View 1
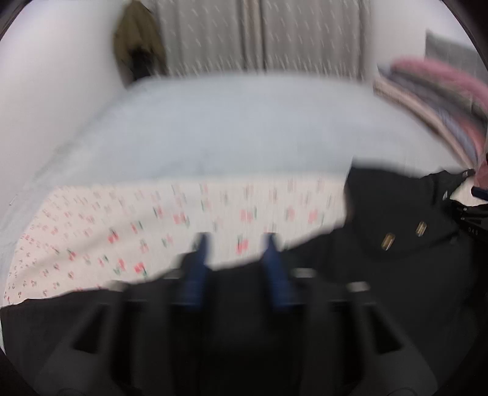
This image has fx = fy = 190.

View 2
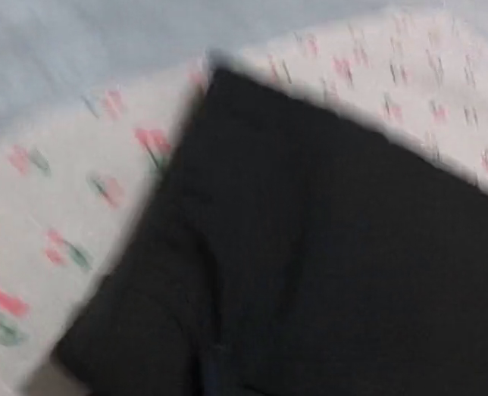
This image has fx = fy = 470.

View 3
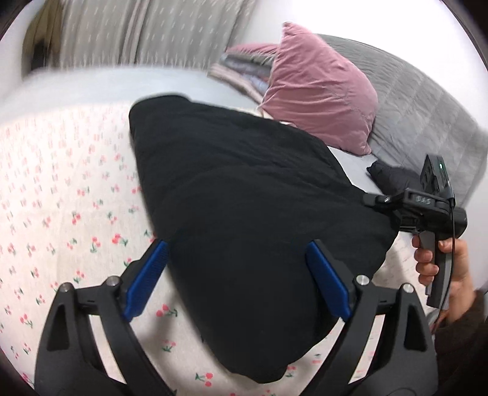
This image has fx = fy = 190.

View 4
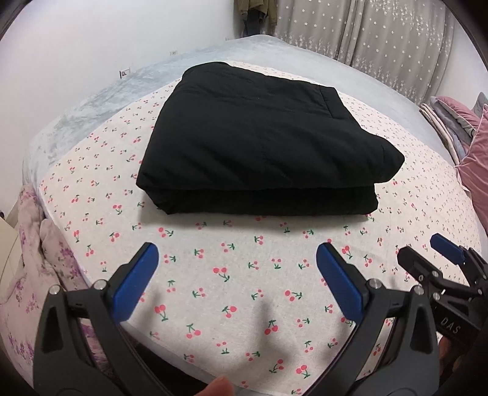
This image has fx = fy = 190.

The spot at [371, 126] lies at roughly 409 millimetres from the camera.
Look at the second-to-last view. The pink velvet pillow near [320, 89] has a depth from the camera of 492 millimetres.
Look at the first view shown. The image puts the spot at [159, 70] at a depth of 1509 millimetres.
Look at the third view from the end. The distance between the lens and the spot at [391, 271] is 157 millimetres.
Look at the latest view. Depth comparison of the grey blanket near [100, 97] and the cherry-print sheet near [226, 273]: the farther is the grey blanket.
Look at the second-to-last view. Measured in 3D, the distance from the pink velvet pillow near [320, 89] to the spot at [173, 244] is 610 millimetres.
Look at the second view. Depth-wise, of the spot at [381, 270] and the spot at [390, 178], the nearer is the spot at [381, 270].
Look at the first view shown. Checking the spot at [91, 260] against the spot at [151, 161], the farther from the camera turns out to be the spot at [151, 161].
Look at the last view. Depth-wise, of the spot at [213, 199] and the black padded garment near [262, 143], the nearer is the black padded garment near [262, 143].
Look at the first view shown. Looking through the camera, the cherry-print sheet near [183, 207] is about 226 millimetres away.
